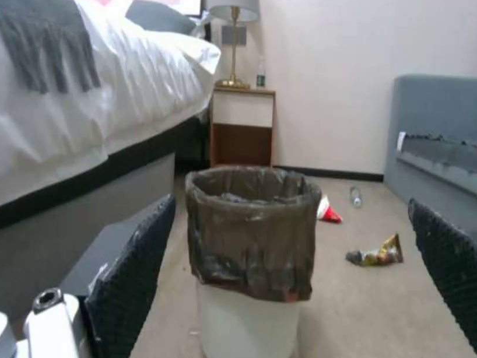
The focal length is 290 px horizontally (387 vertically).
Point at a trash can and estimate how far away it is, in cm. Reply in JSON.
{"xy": [251, 214], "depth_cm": 41.9}
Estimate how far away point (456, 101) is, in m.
1.661
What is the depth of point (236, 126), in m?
1.719
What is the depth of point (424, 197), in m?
1.366
